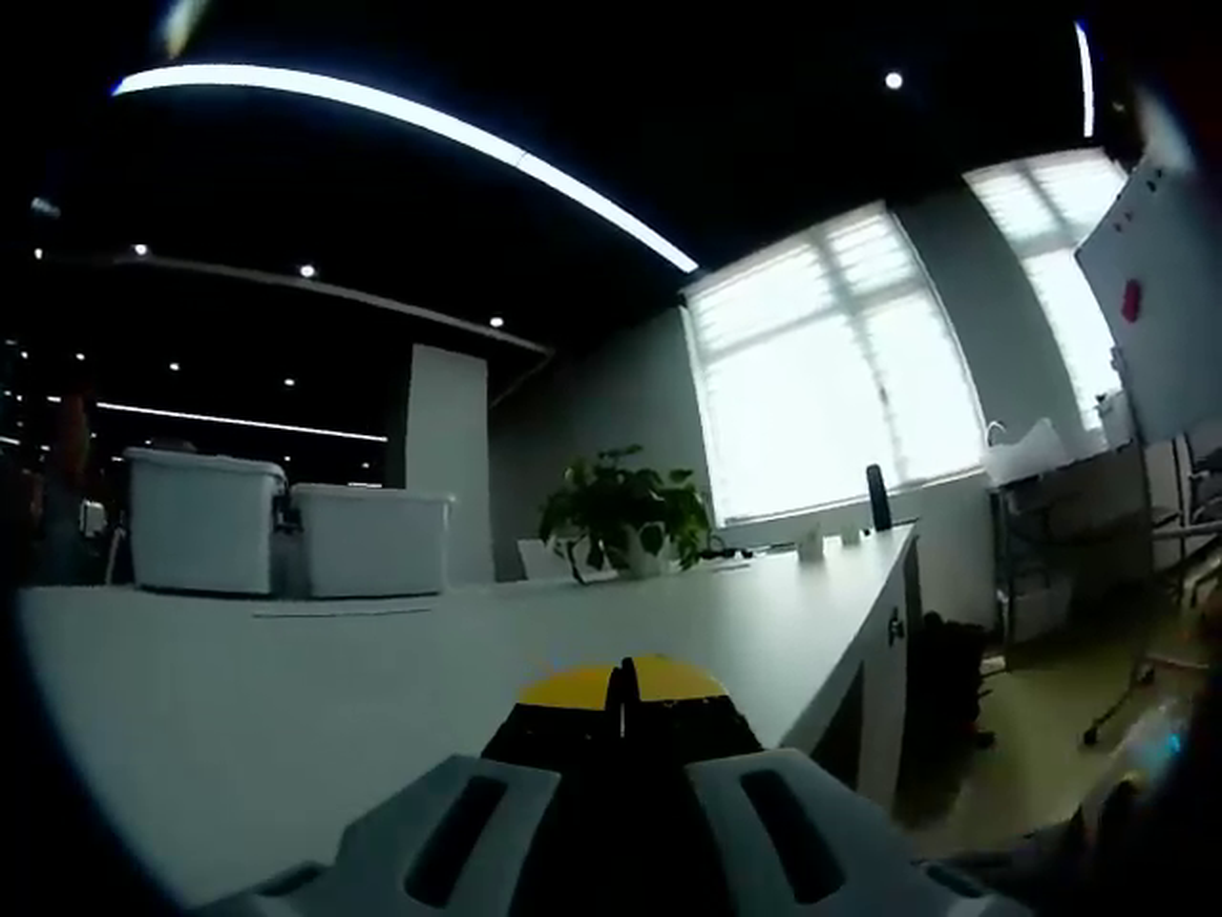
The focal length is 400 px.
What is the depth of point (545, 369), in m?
3.664
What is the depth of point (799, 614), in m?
0.285
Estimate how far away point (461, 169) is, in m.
1.782
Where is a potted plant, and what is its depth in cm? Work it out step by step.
Pixel: (634, 514)
Endpoints: (540, 530), (701, 499)
Size in pixels = √((701 − 540)² + (530 − 499)²) = 164 px
Real size ≈ 38.4 cm
Distance = focal length × real size / size in pixels = 400 × 38.4 / 164 = 93.7 cm
